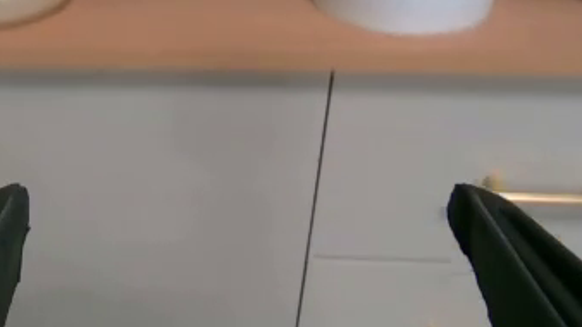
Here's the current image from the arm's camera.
nearer the camera? the point at x=572, y=0 or the point at x=214, y=305
point at x=572, y=0

nearer the camera? the point at x=252, y=238 or the point at x=469, y=121
point at x=469, y=121

Need depth of the point at x=334, y=217 from the camera. In cm, please. A rough figure will do. Digits only.
55

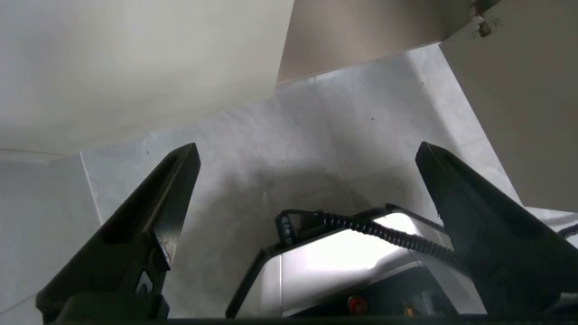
nearer the camera? the point at x=387, y=32 or the point at x=230, y=257
point at x=387, y=32

Need depth of the point at x=273, y=212 from the camera. In cm, please. A rough figure will do. Digits only.
66

